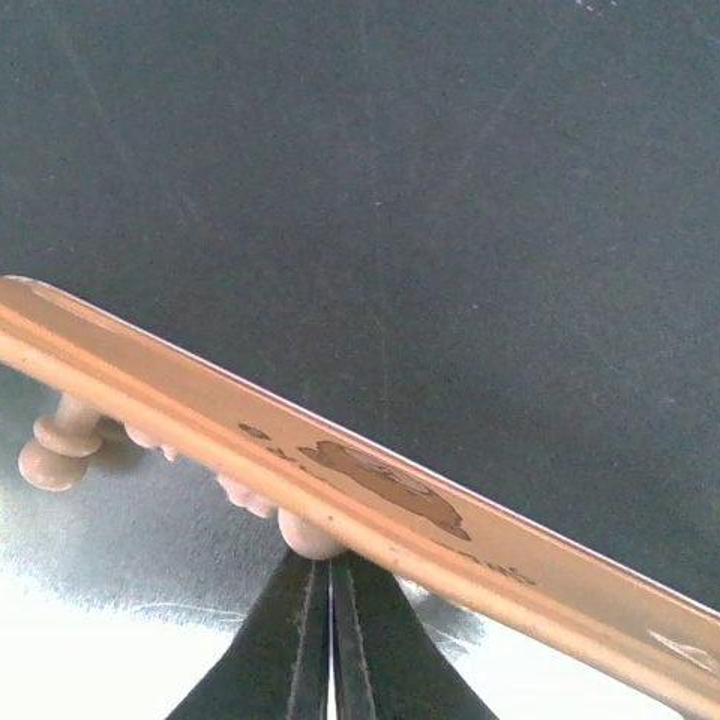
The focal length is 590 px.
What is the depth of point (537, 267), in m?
0.105
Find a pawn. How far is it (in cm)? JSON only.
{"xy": [53, 461], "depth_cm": 9.8}
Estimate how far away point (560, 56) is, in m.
0.106
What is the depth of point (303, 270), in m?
0.108
